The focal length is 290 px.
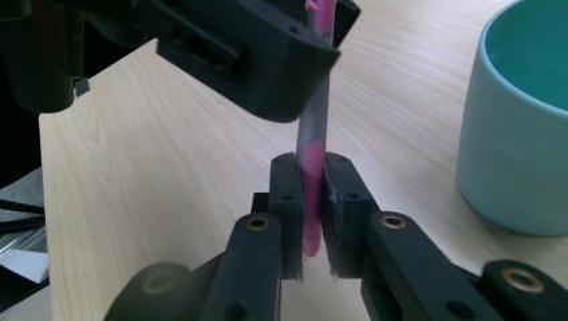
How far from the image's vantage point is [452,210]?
0.600 ft

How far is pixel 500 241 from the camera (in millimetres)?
166

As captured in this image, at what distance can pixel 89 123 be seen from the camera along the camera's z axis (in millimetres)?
371

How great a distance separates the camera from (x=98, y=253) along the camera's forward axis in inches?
9.59

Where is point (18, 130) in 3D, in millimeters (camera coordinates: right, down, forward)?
(-970, -109, 1057)

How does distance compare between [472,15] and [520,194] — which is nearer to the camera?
[520,194]

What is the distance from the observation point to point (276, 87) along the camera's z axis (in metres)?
0.07

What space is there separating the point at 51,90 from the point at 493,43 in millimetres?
212

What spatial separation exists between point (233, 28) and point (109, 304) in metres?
0.23

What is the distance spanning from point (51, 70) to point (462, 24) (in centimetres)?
33.1

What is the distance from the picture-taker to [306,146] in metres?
0.08

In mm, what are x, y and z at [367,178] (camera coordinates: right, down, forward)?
(61, 14, 213)

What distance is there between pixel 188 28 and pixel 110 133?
0.33m

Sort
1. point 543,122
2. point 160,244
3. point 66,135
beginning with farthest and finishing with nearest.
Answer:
1. point 66,135
2. point 160,244
3. point 543,122

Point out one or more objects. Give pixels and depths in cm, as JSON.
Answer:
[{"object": "toothbrush handle", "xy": [315, 127], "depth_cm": 7.9}]

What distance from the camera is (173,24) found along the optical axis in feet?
0.22

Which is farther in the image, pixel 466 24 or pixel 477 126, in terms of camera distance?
pixel 466 24

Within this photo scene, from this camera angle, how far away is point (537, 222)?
14.8cm
